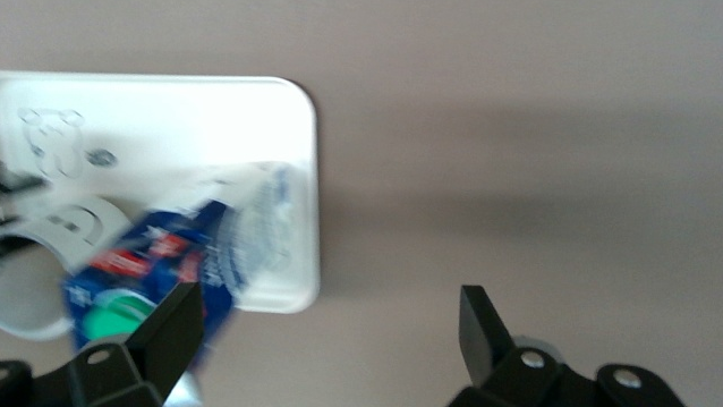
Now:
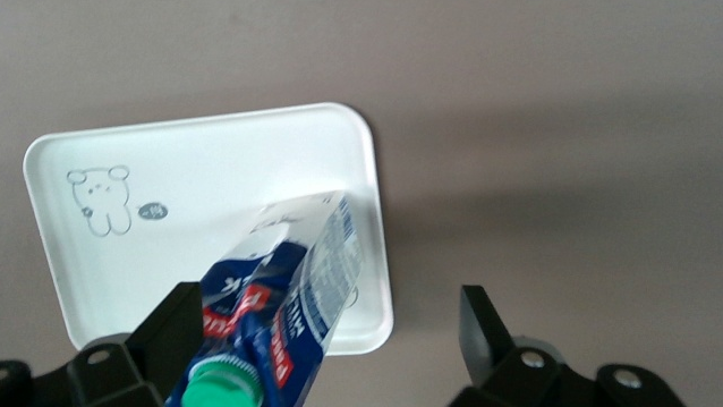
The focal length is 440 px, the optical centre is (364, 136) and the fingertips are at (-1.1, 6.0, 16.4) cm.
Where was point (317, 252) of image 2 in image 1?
[244, 213]
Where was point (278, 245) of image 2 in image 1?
[207, 203]
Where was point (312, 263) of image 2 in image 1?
[237, 223]
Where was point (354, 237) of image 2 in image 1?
[289, 205]
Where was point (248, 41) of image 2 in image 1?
[207, 8]
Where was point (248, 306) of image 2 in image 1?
[165, 253]
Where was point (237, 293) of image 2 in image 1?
[156, 239]
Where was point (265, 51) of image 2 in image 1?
[222, 20]
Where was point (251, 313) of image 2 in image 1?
[165, 259]
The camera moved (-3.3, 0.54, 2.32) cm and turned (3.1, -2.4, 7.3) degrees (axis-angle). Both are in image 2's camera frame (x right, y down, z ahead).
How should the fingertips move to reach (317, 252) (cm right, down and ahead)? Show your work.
Match in image 1: (244, 213)
Lens distortion: small
With the camera's turn undone = (244, 213) rotated by (-3.1, 2.4, -7.3) degrees = (274, 250)
Shift in x = 274 - 317 = -43 px
Pixels from centre = 274 - 364 = -90 px
Depth = (focal length * move right - pixels from centre * move ahead) / shift = (440 * (-3.3) - (-90) * 2.32) / (-43) = (-1452 - (-208.8)) / (-43) = -1243.2 / (-43) = 28.9 cm
Right of the camera = (x - centre x) * depth / focal length = (317 - 364) * 28.9 / 440 = -3.1 cm
Down from the camera = (y - centre y) * depth / focal length = (252 - 136) * 28.9 / 440 = 7.6 cm
Offset = (right, down, depth) - fingertips = (-3.1, 7.6, 28.9) - (-1.1, 6.0, 16.4) = (-2.0, 1.6, 12.5) cm
Between the fingers? no
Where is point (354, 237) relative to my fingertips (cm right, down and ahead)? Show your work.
Match in image 1: (289, 205)
Lens distortion: small
With the camera's turn undone = (289, 205) rotated by (-3.1, 2.4, -7.3) degrees = (318, 237)
Shift in x = 318 - 354 = -36 px
Pixels from centre = 318 - 364 = -46 px
Depth = (focal length * move right - pixels from centre * move ahead) / shift = (440 * (-3.3) - (-46) * 2.32) / (-36) = (-1452 - (-106.72)) / (-36) = -1345.28 / (-36) = 37.4 cm
Right of the camera = (x - centre x) * depth / focal length = (354 - 364) * 37.4 / 440 = -0.8 cm
Down from the camera = (y - centre y) * depth / focal length = (237 - 136) * 37.4 / 440 = 8.6 cm
Offset = (right, down, depth) - fingertips = (-0.8, 8.6, 37.4) - (-1.1, 6.0, 16.4) = (0.3, 2.6, 21.0) cm
Between the fingers? no
